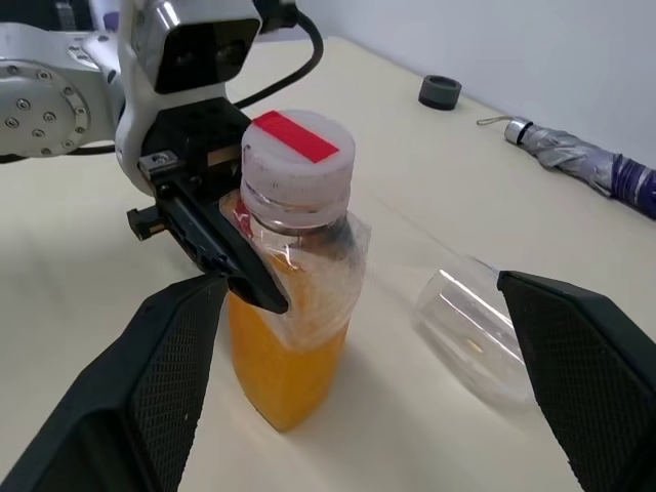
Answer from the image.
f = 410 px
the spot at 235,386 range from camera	25.7 cm.
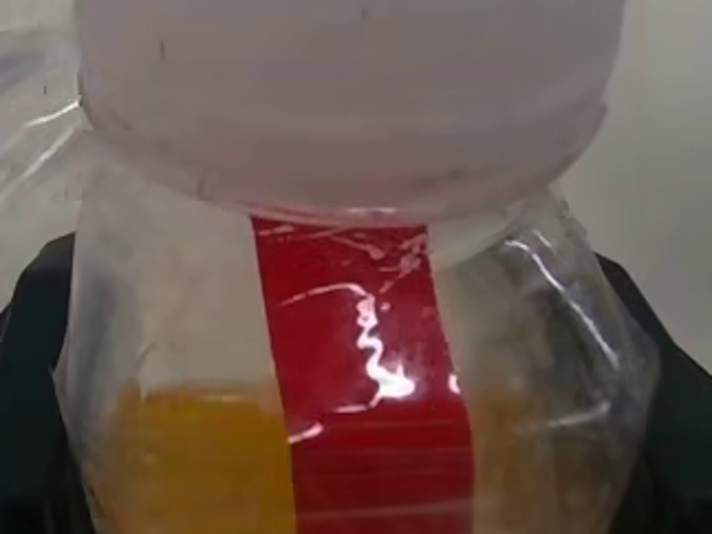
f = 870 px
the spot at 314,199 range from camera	5.9 cm.
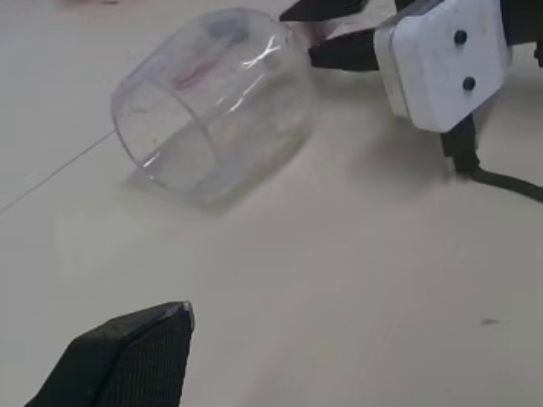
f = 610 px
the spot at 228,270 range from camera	25.7 cm.
